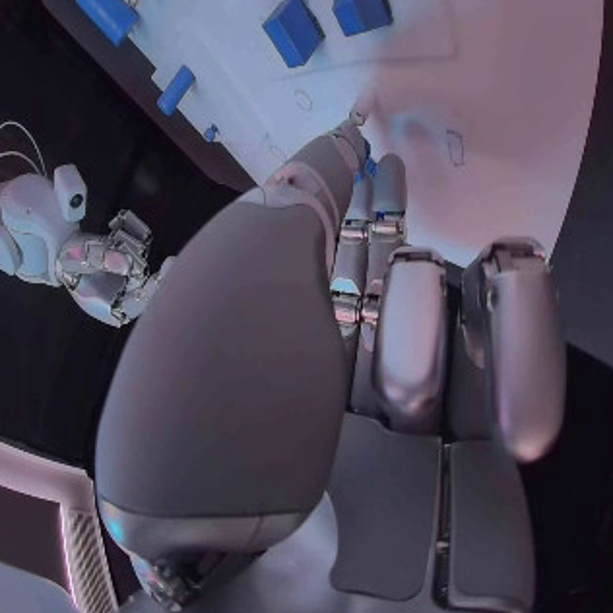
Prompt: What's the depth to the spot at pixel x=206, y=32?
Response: The camera is separated from the spot at pixel x=206, y=32 by 5.4 inches.

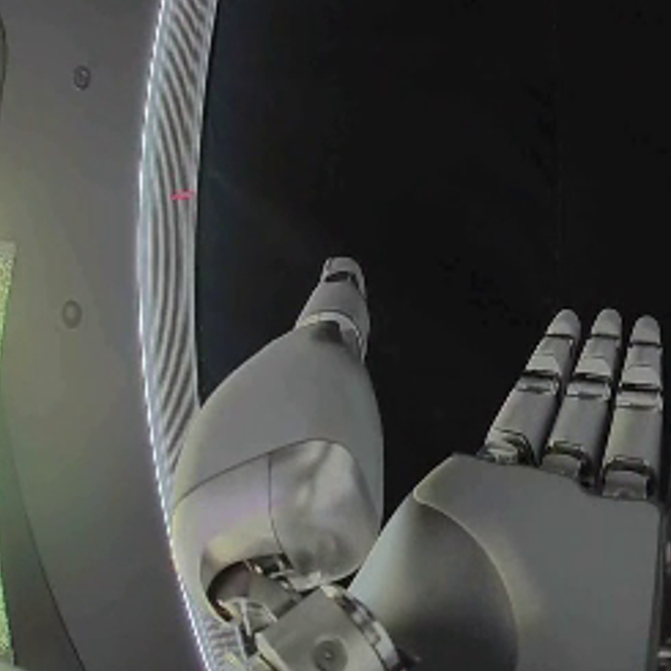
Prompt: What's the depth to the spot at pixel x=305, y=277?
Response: The camera is separated from the spot at pixel x=305, y=277 by 42.3 inches.

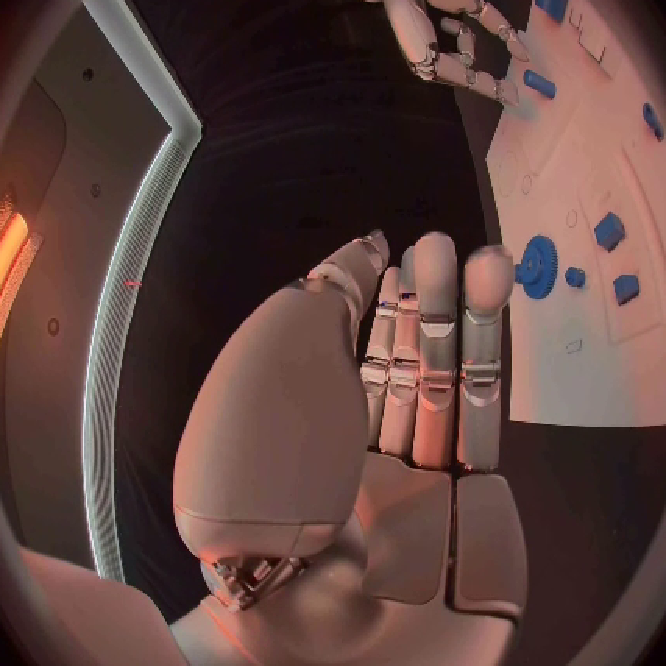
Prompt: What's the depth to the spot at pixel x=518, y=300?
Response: The camera is separated from the spot at pixel x=518, y=300 by 8.9 inches.

